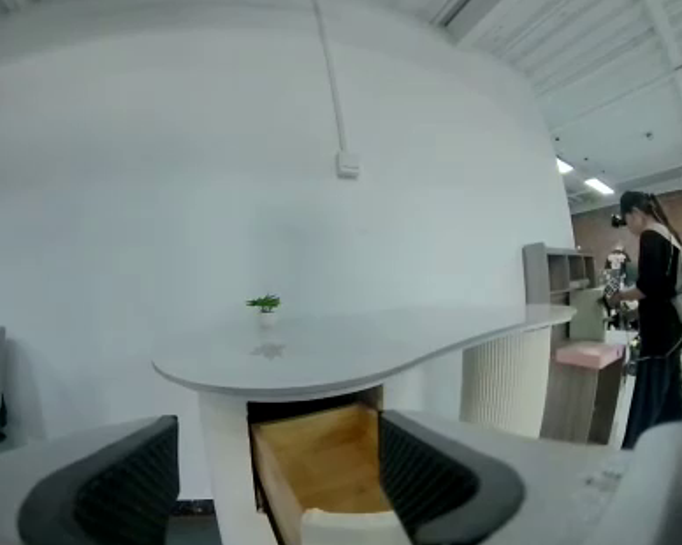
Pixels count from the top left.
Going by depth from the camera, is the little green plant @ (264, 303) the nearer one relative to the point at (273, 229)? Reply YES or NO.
YES
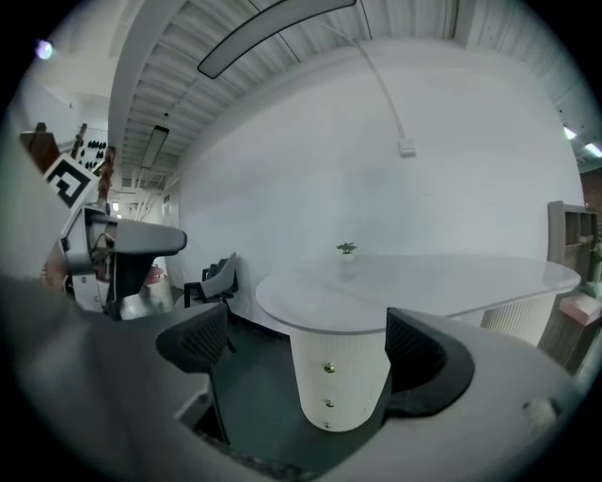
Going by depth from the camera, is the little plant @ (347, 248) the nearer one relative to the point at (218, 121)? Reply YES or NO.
YES
